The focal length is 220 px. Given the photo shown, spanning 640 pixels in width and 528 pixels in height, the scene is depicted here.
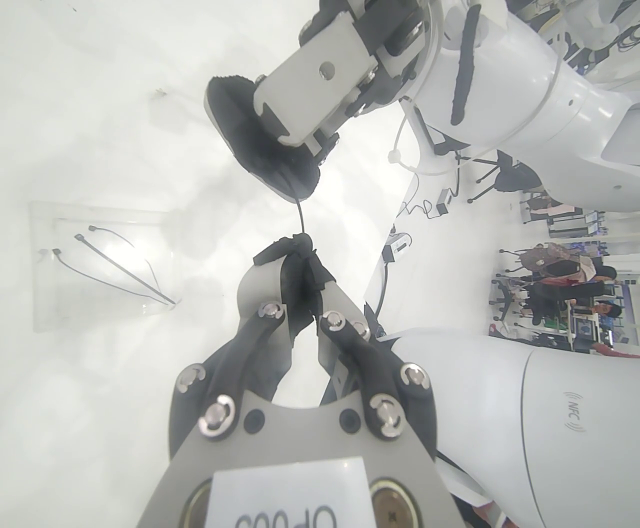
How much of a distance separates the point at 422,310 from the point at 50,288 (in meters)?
2.32

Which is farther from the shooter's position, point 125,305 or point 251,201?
point 251,201

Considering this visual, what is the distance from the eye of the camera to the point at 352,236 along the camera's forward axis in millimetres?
423

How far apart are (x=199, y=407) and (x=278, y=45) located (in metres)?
0.46

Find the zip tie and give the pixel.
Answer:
[302, 216]

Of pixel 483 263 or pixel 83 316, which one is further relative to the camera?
pixel 483 263

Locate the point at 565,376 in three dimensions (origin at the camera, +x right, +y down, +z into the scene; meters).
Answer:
(0.301, 0.133, 0.260)

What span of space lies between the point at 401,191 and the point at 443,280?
86.56 inches

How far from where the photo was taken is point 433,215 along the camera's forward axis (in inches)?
89.26

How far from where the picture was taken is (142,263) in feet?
0.74

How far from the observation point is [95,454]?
19.6 cm

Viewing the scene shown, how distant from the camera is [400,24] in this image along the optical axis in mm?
86

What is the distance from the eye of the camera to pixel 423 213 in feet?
7.07

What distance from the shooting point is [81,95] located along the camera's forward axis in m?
0.20

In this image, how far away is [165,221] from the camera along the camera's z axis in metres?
0.24

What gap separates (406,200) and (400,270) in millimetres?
643

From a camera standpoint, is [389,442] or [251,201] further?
[251,201]

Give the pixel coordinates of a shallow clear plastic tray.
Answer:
[39, 264]

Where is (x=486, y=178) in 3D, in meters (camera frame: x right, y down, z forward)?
(2.421, -1.127, 3.018)
